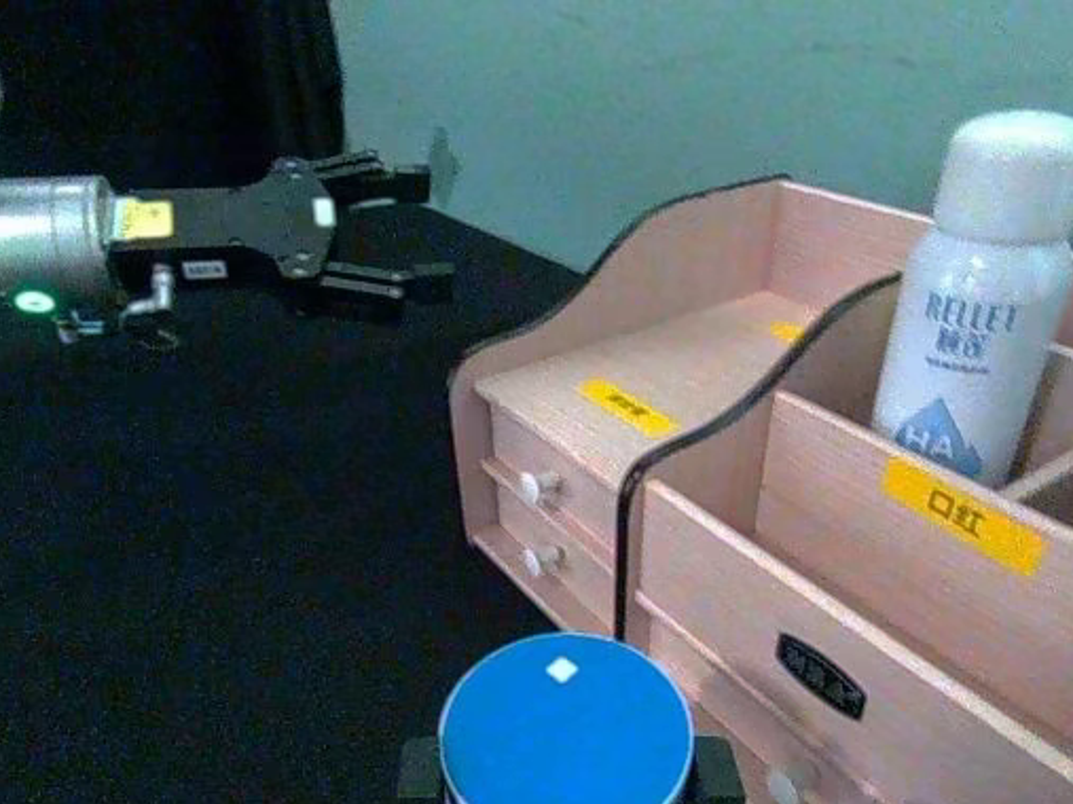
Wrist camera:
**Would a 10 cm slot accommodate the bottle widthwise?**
yes

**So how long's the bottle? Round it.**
10 cm

